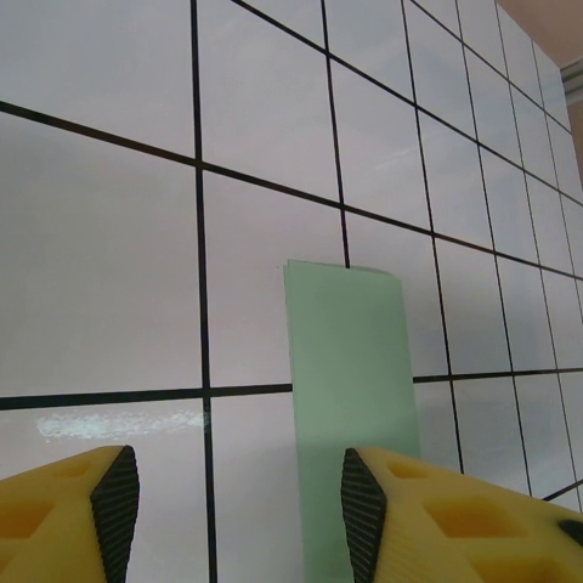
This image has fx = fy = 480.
(1) how far left or right do the fingers have to go to be in line with the green paper at (352, 383)
Answer in centimeters.
Solution: Around 6 cm to the right.
